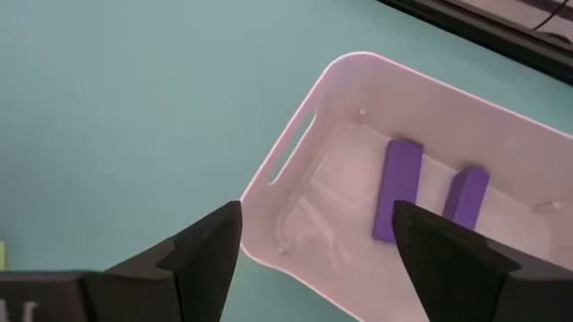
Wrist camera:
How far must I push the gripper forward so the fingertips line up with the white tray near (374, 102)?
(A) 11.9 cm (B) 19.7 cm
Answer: (A)
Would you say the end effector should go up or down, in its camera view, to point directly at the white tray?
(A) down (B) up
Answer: (B)
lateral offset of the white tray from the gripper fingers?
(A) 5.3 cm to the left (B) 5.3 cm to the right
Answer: (B)
